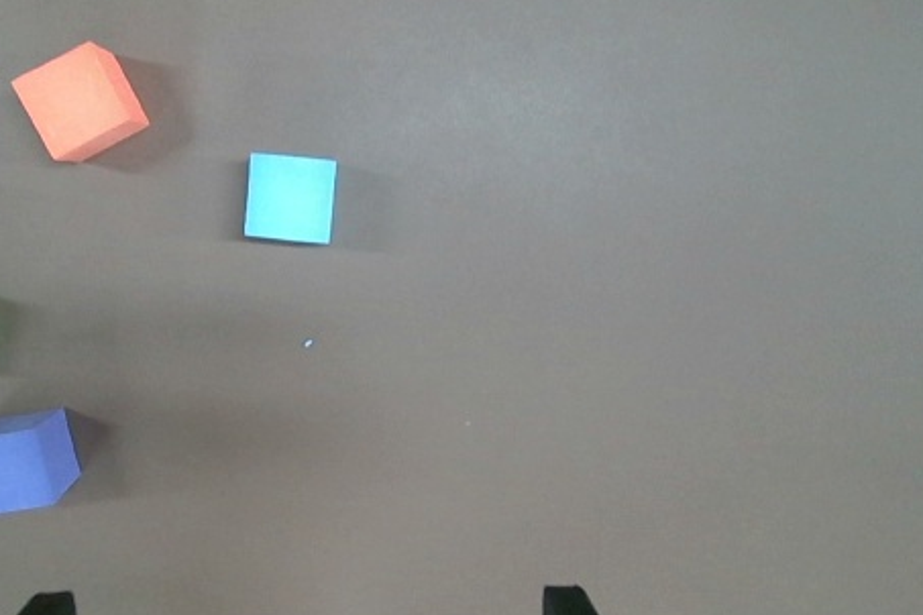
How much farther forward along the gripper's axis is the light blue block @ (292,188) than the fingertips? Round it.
41 centimeters.
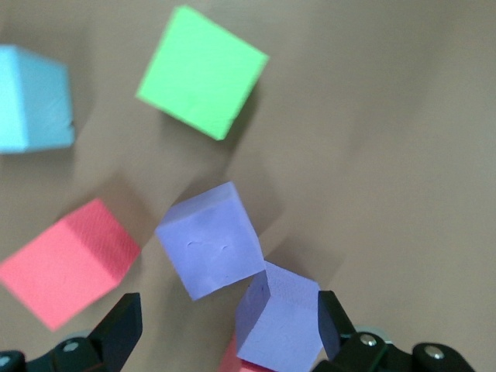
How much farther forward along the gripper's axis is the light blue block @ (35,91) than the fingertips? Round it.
5 centimeters.
